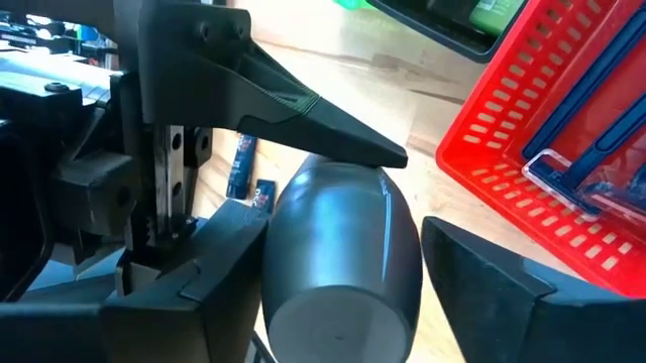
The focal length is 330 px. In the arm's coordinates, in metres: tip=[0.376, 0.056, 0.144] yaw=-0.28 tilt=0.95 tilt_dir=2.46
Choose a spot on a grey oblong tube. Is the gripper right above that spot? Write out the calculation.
Grey oblong tube: at (341, 265)
Where the gripper would land: (488, 214)
Error right in the image ≈ 0.028 m (as if seen from straight overhead; perspective puts the point's pixel left of the landing spot)
Error up in the image ≈ 0.003 m
Image right, in the arm's axes = (cos(yaw), sin(yaw)) = (cos(-0.28), sin(-0.28)) = (0.961, -0.276)
Image up, in the arm's axes = (-sin(yaw), cos(yaw)) = (0.276, 0.961)
Move = error right × image right + error up × image up = 0.028 × (0.961, -0.276) + 0.003 × (0.276, 0.961) = (0.028, -0.005) m
New position = tip + move = (0.376, 0.056) + (0.028, -0.005) = (0.404, 0.051) m
Distance to move = √(0.028² + (-0.005)²) = 0.028 m
Lined up (within 0.02 m)? 0.028 ≥ 0.02, so no
